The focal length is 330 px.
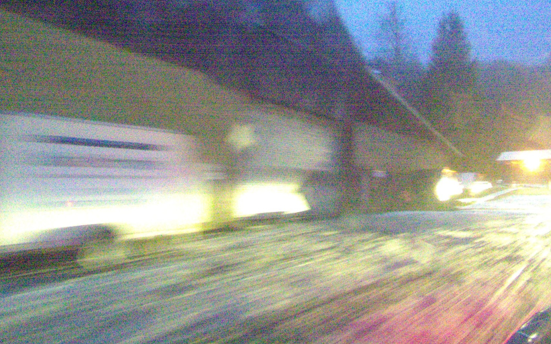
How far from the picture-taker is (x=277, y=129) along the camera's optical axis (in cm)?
1219

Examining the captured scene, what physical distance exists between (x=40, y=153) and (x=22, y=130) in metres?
0.38

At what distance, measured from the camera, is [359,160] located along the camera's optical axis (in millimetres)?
15432

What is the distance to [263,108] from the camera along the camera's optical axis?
11617 mm

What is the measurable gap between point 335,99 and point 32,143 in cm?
1135

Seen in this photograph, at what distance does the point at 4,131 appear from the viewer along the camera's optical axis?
4.39m

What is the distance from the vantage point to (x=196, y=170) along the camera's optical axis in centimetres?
895

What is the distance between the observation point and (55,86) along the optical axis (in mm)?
6503

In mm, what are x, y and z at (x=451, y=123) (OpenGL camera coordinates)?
(15219, 4056, -29522)

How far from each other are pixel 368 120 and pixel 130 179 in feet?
41.5

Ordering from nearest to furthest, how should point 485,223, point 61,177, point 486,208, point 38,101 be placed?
point 61,177
point 38,101
point 485,223
point 486,208

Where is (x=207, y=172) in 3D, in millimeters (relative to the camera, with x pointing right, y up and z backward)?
(-1910, -7, -9275)

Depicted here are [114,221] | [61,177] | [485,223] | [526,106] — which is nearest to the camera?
[61,177]

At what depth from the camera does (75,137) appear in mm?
5017

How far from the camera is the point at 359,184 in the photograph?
15.4m

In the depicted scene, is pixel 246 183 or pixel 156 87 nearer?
pixel 156 87

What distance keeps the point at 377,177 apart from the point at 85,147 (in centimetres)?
1399

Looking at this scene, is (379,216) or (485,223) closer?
(485,223)

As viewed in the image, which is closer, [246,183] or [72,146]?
[72,146]

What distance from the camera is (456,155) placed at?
2464 centimetres

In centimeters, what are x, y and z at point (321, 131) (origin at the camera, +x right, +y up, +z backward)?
(192, 167, -1415)

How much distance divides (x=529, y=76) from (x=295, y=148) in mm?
39773

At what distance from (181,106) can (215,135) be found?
1.26 m
